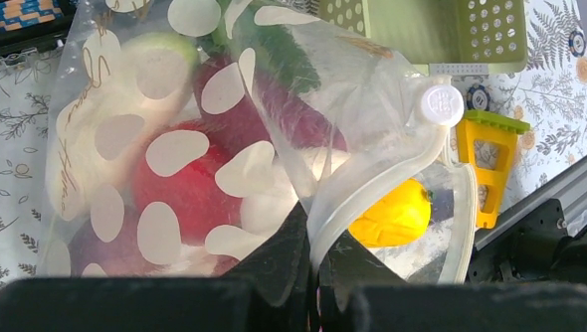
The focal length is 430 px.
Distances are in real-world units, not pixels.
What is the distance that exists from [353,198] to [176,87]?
13.5 cm

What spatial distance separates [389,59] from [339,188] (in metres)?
0.051

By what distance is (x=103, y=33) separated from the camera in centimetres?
25.3

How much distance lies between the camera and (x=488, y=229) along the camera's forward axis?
514 mm

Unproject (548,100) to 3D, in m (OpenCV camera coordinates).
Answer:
(0.362, -0.092, 0.578)

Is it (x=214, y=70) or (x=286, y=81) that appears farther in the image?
(x=214, y=70)

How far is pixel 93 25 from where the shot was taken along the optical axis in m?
0.259

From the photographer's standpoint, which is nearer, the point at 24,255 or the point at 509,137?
the point at 24,255

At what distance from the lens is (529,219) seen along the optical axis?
0.540m

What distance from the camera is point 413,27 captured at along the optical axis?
1.512 ft

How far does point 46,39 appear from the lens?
0.285 meters

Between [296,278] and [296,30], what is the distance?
12.2 cm

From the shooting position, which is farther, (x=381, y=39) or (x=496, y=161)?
(x=496, y=161)

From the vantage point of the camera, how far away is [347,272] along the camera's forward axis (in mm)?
84

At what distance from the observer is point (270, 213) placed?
17.6 centimetres

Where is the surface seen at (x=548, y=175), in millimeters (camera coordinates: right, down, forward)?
(361, 14, 579)

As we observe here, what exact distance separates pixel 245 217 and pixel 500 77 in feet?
1.556

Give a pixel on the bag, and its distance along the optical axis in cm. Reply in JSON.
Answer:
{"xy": [196, 90], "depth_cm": 21.3}
